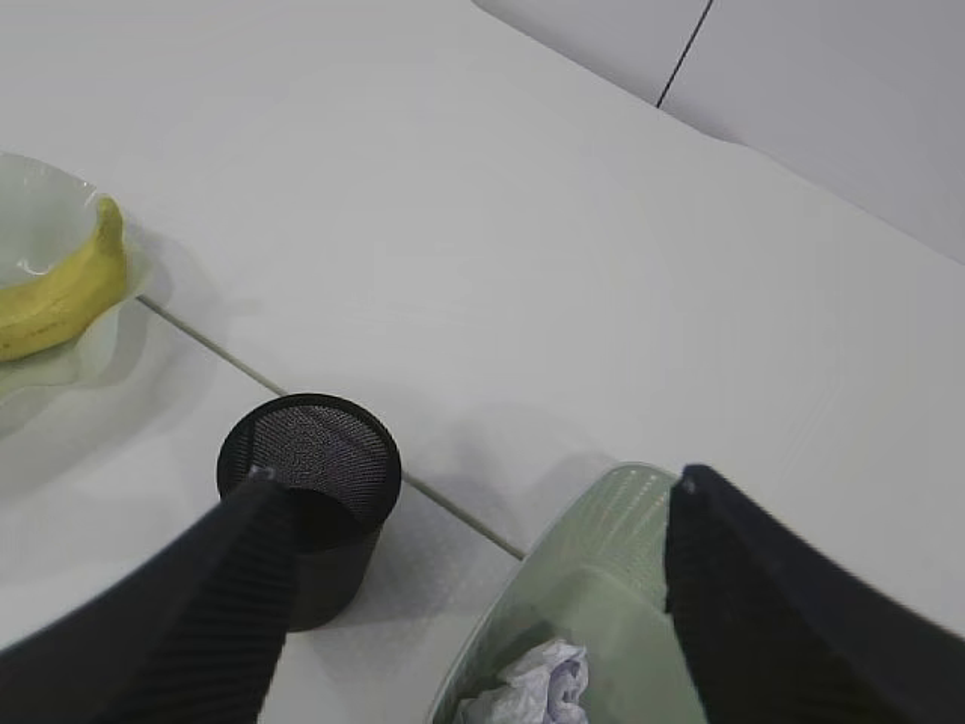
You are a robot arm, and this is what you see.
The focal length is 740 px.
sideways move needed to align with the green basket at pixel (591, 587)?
It comes to 7.2 cm right.
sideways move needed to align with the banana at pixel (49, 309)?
It comes to 24.6 cm left.
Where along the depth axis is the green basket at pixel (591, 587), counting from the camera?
The camera is 45.0 cm from the green basket at pixel (591, 587).
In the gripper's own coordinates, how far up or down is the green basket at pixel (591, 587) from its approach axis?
25.3 cm down relative to the gripper axis.
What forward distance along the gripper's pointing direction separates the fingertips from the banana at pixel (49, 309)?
31.1 cm forward.
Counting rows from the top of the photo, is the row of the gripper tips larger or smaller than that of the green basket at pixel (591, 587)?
The row number is smaller for the gripper tips.
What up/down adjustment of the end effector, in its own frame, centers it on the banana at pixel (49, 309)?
The TCP, moving up or down in the tool frame to center on the banana at pixel (49, 309), needs to go 9.5 cm down.
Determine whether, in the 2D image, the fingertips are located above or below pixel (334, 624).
The fingertips appear above pixel (334, 624) in the 2D image.
